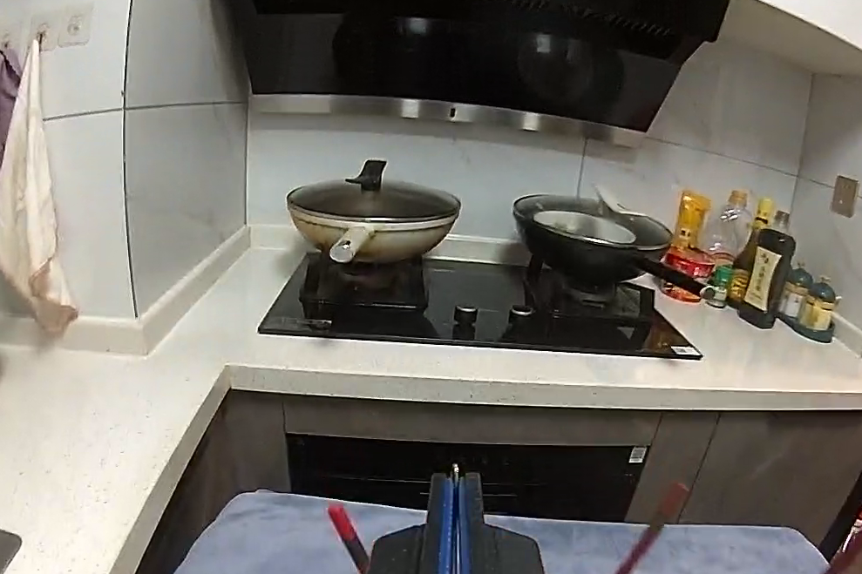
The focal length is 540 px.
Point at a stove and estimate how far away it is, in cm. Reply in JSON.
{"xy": [423, 300], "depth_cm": 96.9}
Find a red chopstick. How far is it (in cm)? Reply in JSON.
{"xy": [341, 520], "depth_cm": 26.3}
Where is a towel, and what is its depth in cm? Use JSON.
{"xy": [26, 217], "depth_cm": 53.8}
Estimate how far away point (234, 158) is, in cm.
105.7
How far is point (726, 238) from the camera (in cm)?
122.0
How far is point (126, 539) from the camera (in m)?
0.401
